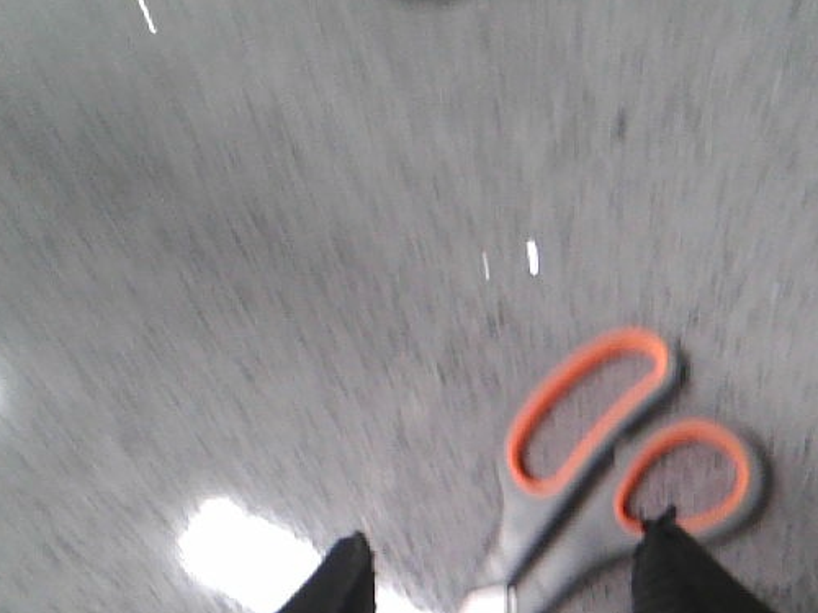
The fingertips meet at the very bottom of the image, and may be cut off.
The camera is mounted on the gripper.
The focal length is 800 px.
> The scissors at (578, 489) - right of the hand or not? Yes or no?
yes
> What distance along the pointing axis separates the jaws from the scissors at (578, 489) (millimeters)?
130mm in the pointing direction.
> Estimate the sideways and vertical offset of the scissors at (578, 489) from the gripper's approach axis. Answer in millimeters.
You'd move 23mm right and 56mm down.
